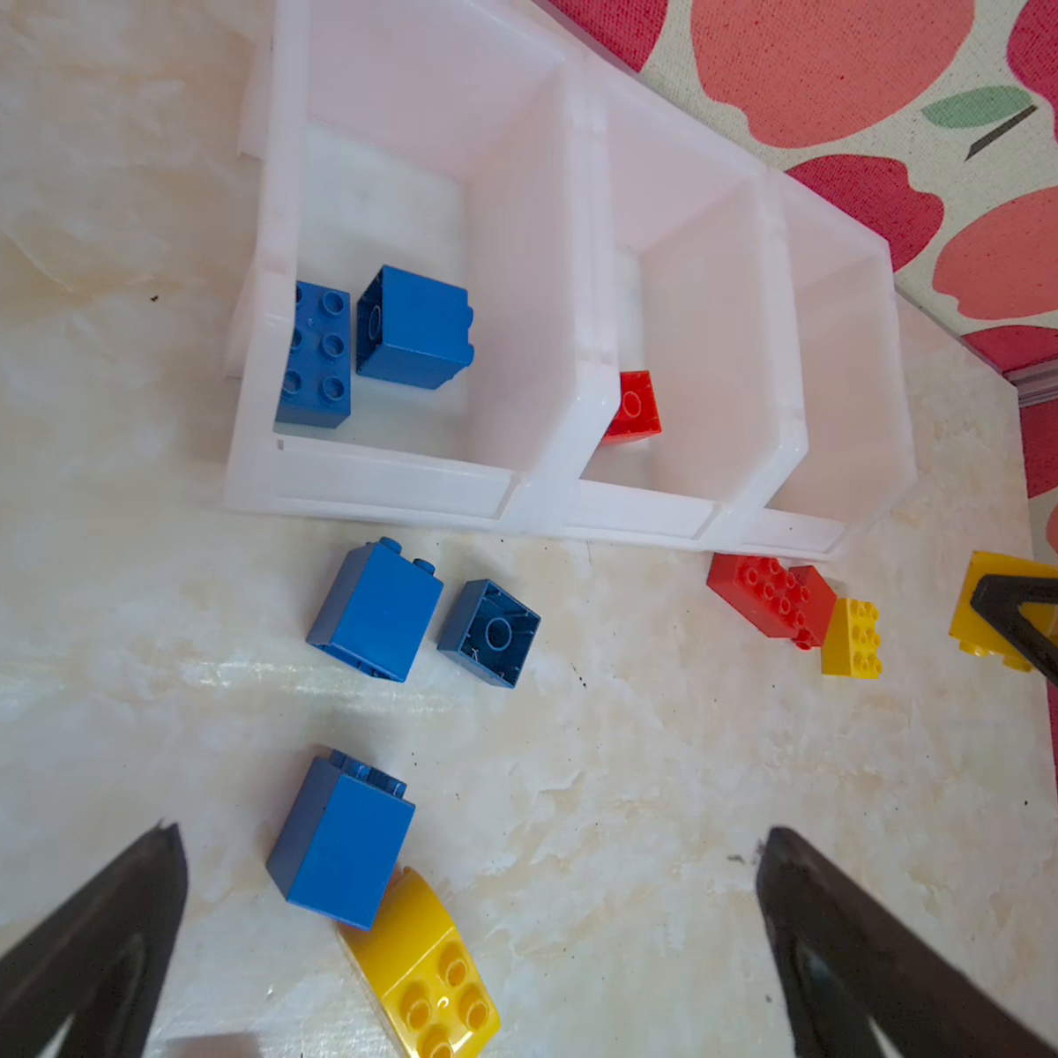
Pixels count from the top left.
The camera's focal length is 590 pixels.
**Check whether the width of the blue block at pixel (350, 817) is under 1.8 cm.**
Nope.

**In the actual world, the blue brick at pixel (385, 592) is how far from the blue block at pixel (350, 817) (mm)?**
About 71 mm.

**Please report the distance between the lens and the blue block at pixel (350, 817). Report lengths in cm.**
About 19.6 cm.

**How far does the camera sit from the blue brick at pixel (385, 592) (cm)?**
About 21.3 cm.

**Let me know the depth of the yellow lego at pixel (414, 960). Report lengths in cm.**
About 19.4 cm.

